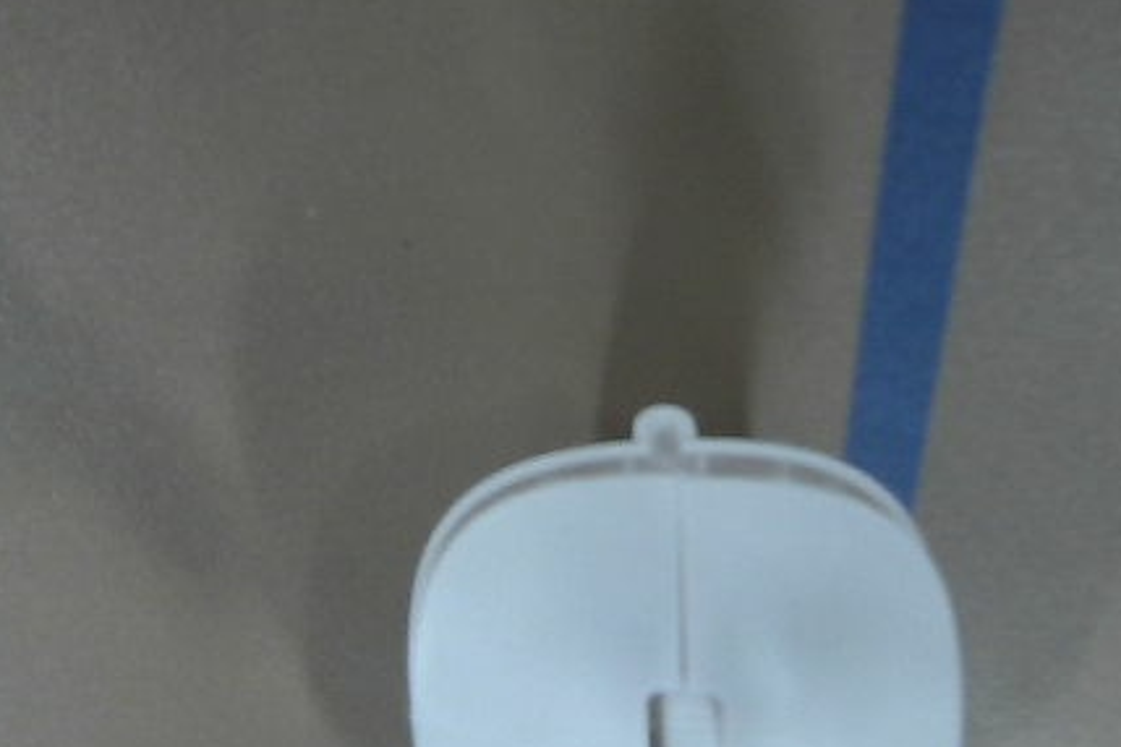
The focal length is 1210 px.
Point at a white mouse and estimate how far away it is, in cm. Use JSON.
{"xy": [691, 667], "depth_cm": 12.5}
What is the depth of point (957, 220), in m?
0.135
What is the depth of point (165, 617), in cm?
16.6
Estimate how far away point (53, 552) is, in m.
0.159
